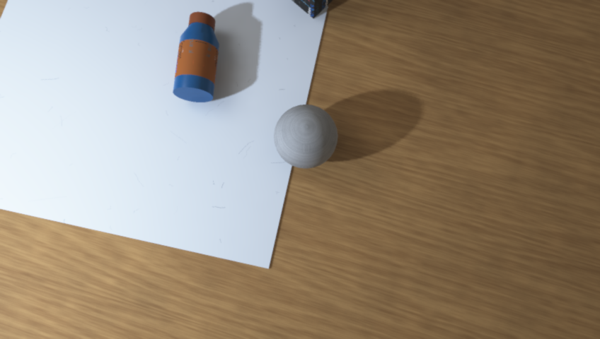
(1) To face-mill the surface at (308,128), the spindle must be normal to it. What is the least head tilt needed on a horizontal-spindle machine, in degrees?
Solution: 84 degrees.
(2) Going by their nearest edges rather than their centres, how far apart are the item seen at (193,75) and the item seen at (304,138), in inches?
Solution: 3.3 inches.
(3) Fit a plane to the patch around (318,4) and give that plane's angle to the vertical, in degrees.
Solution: 0 degrees.
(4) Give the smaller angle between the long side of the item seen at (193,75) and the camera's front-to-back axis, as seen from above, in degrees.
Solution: 4 degrees.
